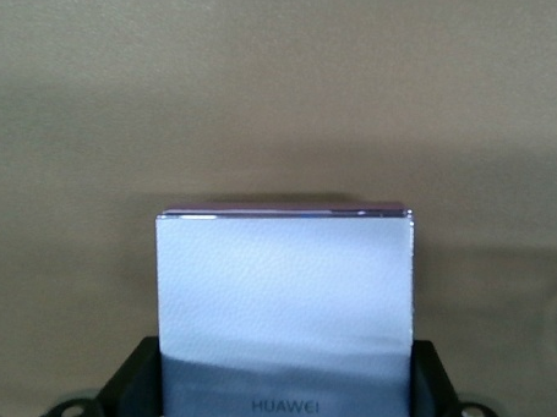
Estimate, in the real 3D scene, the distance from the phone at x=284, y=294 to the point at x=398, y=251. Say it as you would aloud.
three centimetres

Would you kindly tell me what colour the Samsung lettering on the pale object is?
It actually says HUAWEI, in grey.

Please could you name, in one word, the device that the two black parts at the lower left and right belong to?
Gripper

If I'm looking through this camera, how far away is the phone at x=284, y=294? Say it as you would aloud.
fourteen centimetres

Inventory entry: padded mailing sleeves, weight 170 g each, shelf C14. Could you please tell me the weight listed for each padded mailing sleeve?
Each padded mailing sleeve is listed at 170 g.

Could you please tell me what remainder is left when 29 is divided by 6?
Dividing 29 by 6 leaves a remainder of 5.

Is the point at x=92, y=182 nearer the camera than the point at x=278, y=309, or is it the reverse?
the point at x=278, y=309

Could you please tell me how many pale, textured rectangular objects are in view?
Just one.

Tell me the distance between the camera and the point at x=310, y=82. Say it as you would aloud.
fifteen centimetres

